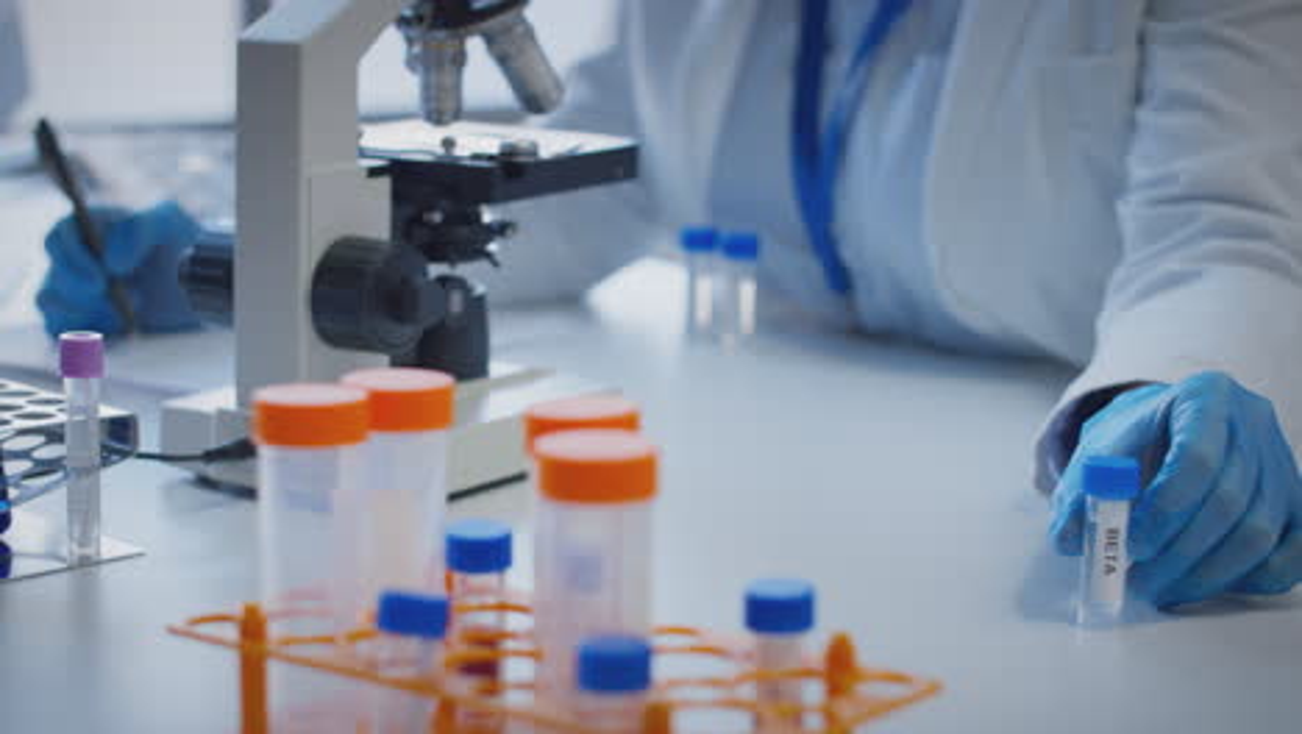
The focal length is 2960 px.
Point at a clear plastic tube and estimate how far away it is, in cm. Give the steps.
Location: (591, 546)
Edge pixels: (566, 704), (605, 432)
Span in pixels = √((605 − 566)² + (704 − 432)²) = 275 px
Actual span ≈ 8.0 cm
Depth = focal length × actual span / span in pixels = 2960 × 8.0 / 275 = 86.1 cm
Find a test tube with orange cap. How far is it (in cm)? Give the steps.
Location: (307, 512)
Edge pixels: (296, 707), (312, 385)
Span in pixels = √((312 − 296)² + (707 − 385)²) = 322 px
Actual span ≈ 10.0 cm
Depth = focal length × actual span / span in pixels = 2960 × 10.0 / 322 = 91.9 cm
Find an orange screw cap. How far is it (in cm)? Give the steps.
Location: (596, 465)
Edge pixels: (538, 462), (655, 468)
Span in pixels = √((655 − 538)² + (468 − 462)²) = 117 px
Actual span ≈ 3.4 cm
Depth = focal length × actual span / span in pixels = 2960 × 3.4 / 117 = 86.0 cm
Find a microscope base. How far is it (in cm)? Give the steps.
Location: (468, 437)
Edge pixels: (162, 437), (602, 387)
Span in pixels = √((602 − 162)² + (437 − 387)²) = 443 px
Actual span ≈ 18.9 cm
Depth = focal length × actual span / span in pixels = 2960 × 18.9 / 443 = 126.3 cm
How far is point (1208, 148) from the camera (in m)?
1.327
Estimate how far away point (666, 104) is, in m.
1.594
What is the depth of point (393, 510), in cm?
92.5
